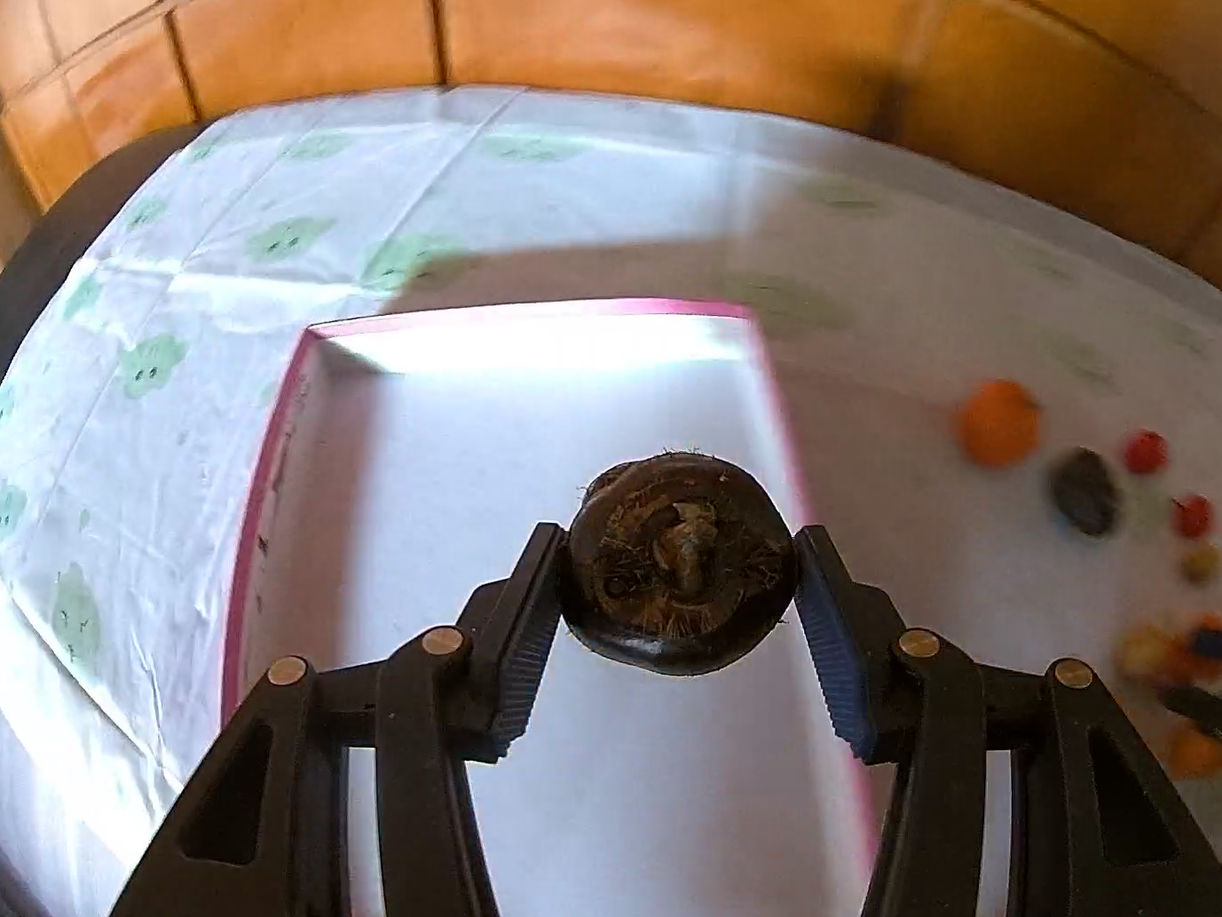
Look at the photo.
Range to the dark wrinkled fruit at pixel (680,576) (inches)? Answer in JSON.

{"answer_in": 3.8}

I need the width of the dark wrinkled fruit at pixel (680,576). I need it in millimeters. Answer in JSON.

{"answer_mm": 45}

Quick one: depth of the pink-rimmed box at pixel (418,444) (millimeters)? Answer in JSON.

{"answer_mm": 193}

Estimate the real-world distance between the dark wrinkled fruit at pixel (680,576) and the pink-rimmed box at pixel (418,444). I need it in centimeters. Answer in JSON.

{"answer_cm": 14.0}

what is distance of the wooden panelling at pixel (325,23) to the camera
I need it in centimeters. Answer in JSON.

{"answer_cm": 33.4}

